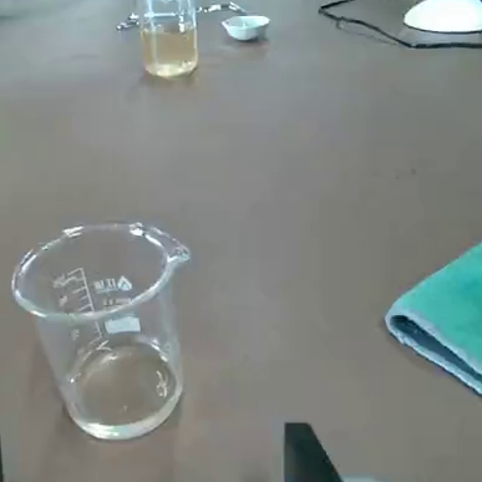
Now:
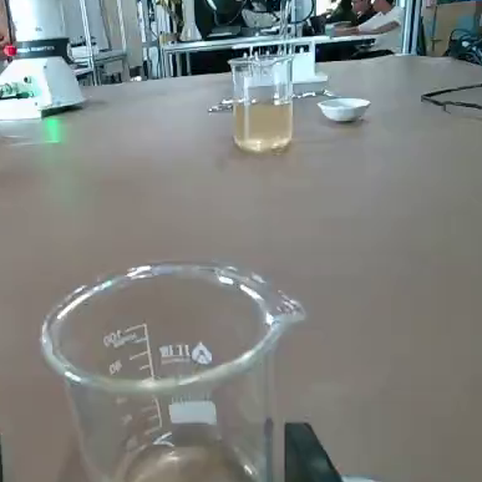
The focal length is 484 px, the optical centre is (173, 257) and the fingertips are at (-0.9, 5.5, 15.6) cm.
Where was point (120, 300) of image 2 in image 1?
[61, 254]
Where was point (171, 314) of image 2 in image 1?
[99, 258]
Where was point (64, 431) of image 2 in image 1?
[28, 347]
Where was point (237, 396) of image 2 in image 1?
[152, 311]
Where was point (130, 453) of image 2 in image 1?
[81, 358]
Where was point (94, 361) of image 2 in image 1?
[49, 300]
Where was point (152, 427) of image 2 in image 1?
[95, 338]
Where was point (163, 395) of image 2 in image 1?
[101, 319]
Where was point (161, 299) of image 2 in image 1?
[91, 249]
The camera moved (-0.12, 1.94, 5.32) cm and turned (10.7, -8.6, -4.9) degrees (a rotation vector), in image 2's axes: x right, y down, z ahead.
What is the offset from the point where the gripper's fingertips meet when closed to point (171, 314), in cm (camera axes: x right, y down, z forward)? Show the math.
In image 1: (99, 258)
Lens distortion: small
Without the rotation = (99, 258) rotated by (-10.7, 8.6, 4.9) degrees = (168, 346)
Disparity in y = 346 - 314 = 32 px
Pixels from centre = 346 - 257 = 89 px
Depth = (focal length × move down - pixels from centre × move ahead) / disparity = (484 × 1.94 - 89 × 5.32) / 32 = (938.96 - 473.48) / 32 = 465.48 / 32 = 14.5 cm
Right of the camera = (x - centre x) × depth / focal length = (171 - 173) × 14.5 / 484 = -0.1 cm
Down from the camera = (y - centre y) × depth / focal length = (314 - 257) × 14.5 / 484 = 1.7 cm
From the fingertips = (right, down, depth) - fingertips = (-0.1, 1.7, 14.5) - (-0.9, 5.5, 15.6) = (0.8, -3.8, -1.1) cm
Is that point where the fingertips would close? no
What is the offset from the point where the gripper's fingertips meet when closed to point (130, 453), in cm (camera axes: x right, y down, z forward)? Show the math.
In image 1: (81, 358)
Lens distortion: small
Without the rotation = (81, 358) rotated by (-10.7, 8.6, 4.9) degrees = (139, 449)
Disparity in x = 139 - 130 = 9 px, too small to triangulate
Estimated depth ≈ 15.8 cm
Right of the camera = (x - centre x) × depth / focal length = (130 - 173) × 15.8 / 484 = -1.4 cm
Down from the camera = (y - centre y) × depth / focal length = (453 - 257) × 15.8 / 484 = 6.4 cm
From the fingertips = (right, down, depth) - fingertips = (-1.4, 6.4, 15.8) - (-0.9, 5.5, 15.6) = (-0.5, 0.9, 0.2) cm
Is that point where the fingertips would close? maybe
